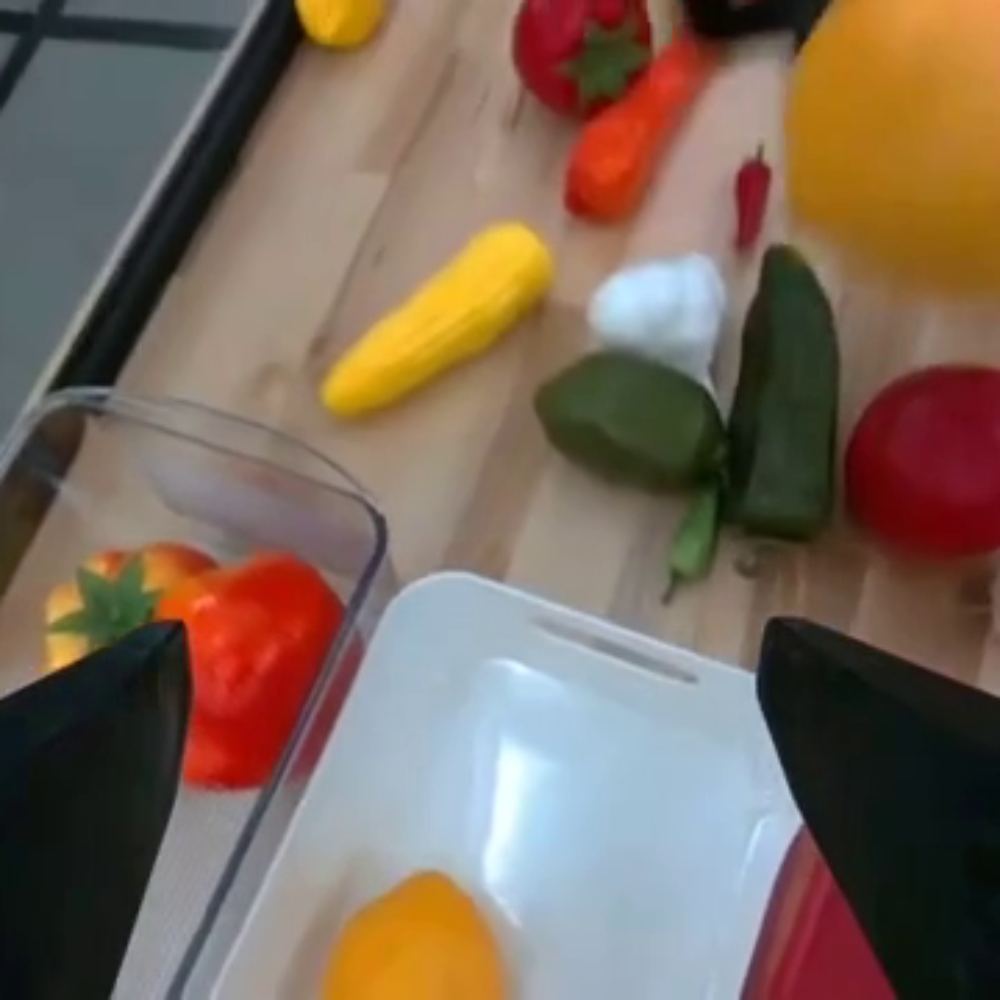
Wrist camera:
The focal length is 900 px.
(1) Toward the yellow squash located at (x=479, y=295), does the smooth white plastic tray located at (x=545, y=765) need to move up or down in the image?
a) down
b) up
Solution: b)
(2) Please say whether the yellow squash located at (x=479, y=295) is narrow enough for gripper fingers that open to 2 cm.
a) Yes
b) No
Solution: b)
